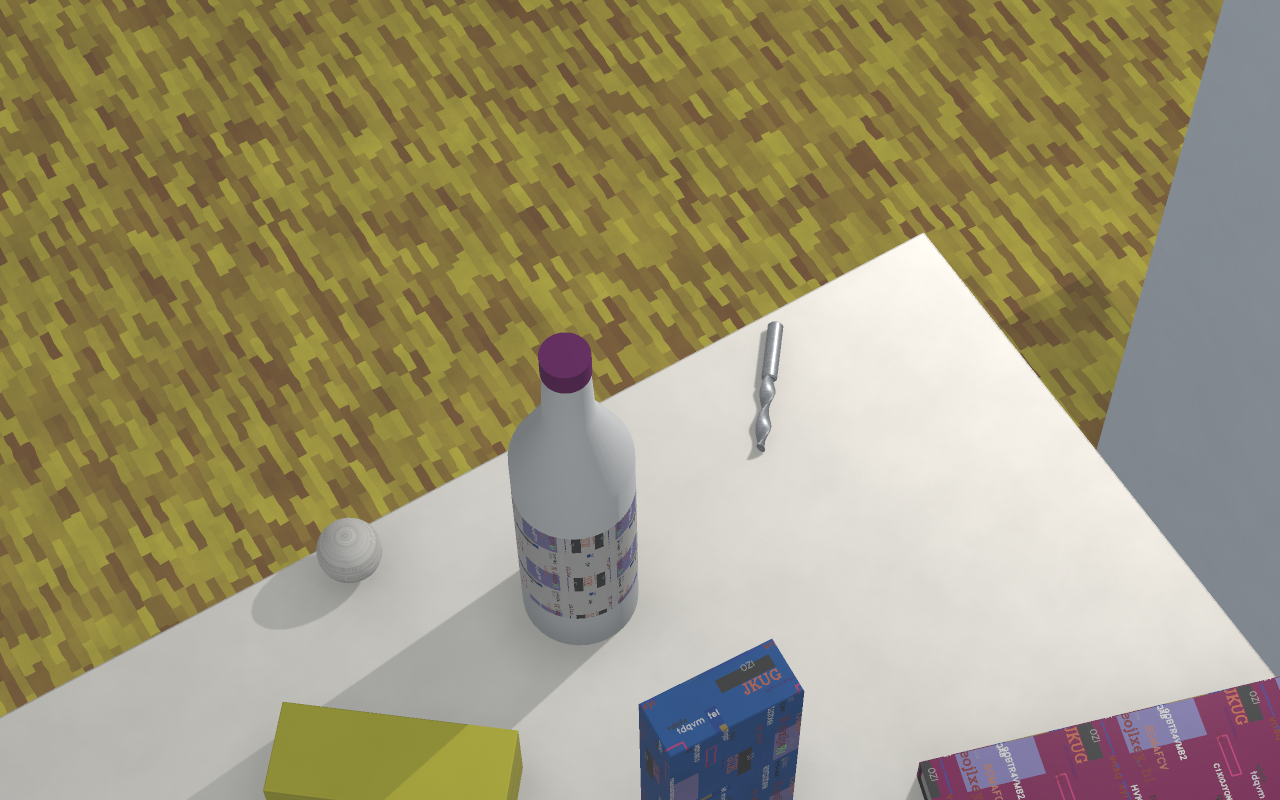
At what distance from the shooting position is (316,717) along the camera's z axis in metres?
1.643

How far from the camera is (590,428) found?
5.059 ft

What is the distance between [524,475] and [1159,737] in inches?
17.24

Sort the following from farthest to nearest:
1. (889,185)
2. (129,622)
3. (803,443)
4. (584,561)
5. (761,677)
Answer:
1. (889,185)
2. (129,622)
3. (803,443)
4. (584,561)
5. (761,677)

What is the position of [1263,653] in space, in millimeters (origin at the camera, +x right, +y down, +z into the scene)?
(546, 222, 2341)

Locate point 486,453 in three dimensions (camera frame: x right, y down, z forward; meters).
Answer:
(-0.154, 0.054, 2.678)

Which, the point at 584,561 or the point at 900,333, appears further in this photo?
the point at 900,333

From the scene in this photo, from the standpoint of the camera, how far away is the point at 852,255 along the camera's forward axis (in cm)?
279.3

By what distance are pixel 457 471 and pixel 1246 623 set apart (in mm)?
794

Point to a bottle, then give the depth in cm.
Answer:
[574, 503], 156.8 cm

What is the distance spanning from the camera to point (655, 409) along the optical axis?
182.0cm

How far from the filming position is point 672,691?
4.990 feet

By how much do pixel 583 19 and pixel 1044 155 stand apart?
0.528 meters

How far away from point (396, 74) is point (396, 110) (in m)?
0.049

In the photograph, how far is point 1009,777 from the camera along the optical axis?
1.659 metres

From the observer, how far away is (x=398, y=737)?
5.368ft

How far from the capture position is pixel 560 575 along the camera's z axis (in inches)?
64.83

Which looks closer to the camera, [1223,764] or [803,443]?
[1223,764]
